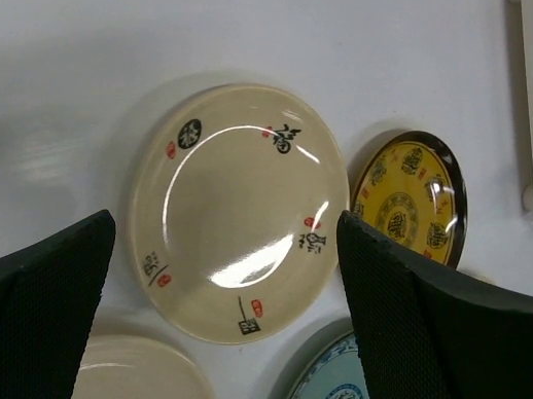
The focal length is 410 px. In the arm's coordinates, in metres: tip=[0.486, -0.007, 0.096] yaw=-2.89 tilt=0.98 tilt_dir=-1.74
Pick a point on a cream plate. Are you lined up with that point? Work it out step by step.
Cream plate: pixel (130, 374)
Spot straight below the gripper: (152, 200)
Error right in the picture: about -0.012 m
Error up in the picture: about -0.093 m
Picture right, in the arm's axes = (cos(yaw), sin(yaw)) = (cos(-2.89), sin(-2.89)) = (-0.969, -0.249)
Picture up, in the arm's axes = (-sin(yaw), cos(yaw)) = (0.249, -0.969)
Move = error right * picture right + error up * picture up = -0.012 * (-0.969, -0.249) + (-0.093) * (0.249, -0.969) = (-0.012, 0.093) m
Goal = tip + move = (0.486, -0.007) + (-0.012, 0.093) = (0.474, 0.086) m
Distance to move = sqrt((-0.012)^2 + 0.093^2) = 0.094 m
Lined up (within 0.02 m)? 0.094 >= 0.02, so no
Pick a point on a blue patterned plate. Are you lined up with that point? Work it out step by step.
Blue patterned plate: pixel (331, 389)
Spot straight below the gripper: (152, 200)
Error right in the picture: about 0.139 m
Error up in the picture: about -0.146 m
Picture right, in the arm's axes = (cos(yaw), sin(yaw)) = (cos(-2.89), sin(-2.89)) = (-0.969, -0.249)
Picture up, in the arm's axes = (-sin(yaw), cos(yaw)) = (0.249, -0.969)
Move = error right * picture right + error up * picture up = 0.139 * (-0.969, -0.249) + (-0.146) * (0.249, -0.969) = (-0.171, 0.107) m
Goal = tip + move = (0.486, -0.007) + (-0.171, 0.107) = (0.315, 0.100) m
Distance to move = sqrt((-0.171)^2 + 0.107^2) = 0.202 m
Lined up (within 0.02 m)? 0.202 >= 0.02, so no
